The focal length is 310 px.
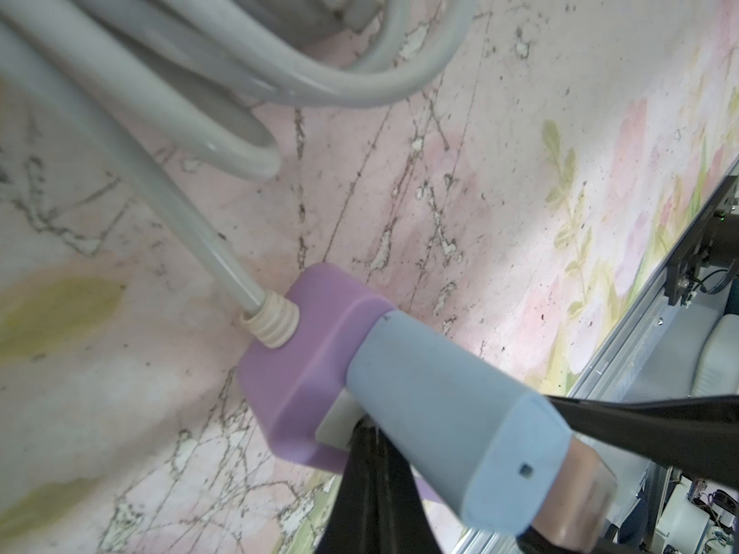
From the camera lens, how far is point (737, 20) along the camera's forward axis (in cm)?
27.3

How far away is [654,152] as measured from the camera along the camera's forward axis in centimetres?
24.6

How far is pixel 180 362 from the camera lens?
0.301 feet

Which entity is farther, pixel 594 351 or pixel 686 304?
pixel 686 304

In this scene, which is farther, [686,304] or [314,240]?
[686,304]

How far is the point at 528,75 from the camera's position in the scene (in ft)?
0.458

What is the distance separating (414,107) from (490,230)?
2.84 inches

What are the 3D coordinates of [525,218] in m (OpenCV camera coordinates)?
(0.087, -0.031, 0.169)

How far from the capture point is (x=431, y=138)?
120mm

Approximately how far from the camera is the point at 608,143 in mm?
199

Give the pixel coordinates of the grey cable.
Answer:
(184, 123)

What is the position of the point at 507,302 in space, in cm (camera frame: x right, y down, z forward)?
(8.2, 1.4, 18.2)

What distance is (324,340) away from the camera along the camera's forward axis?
3.48 inches

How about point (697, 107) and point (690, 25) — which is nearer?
point (690, 25)

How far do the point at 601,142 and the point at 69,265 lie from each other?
0.261 m

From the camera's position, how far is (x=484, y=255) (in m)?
0.158

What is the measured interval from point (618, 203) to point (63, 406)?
1.050 feet

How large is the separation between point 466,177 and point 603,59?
0.399ft
